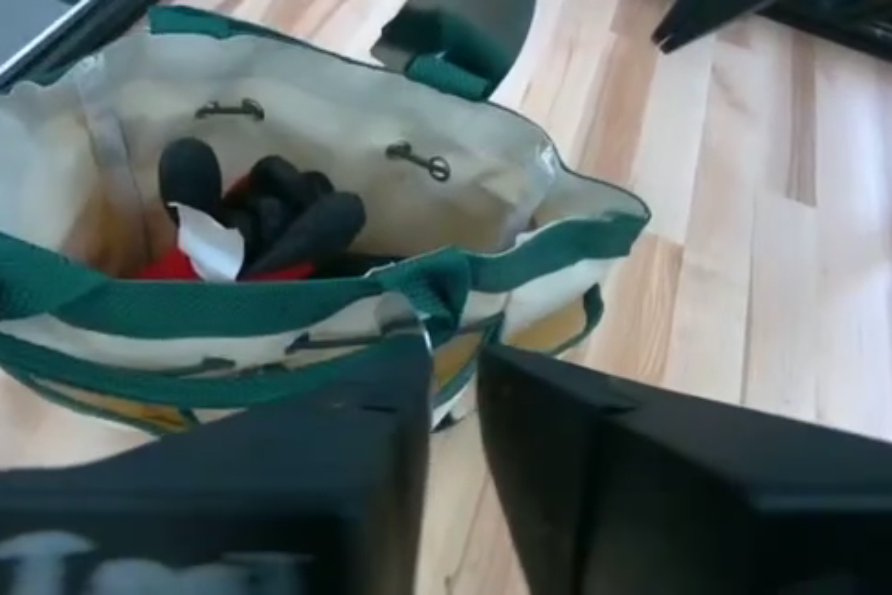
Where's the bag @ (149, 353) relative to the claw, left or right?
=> left
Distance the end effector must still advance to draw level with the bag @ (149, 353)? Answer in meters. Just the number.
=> 0.042
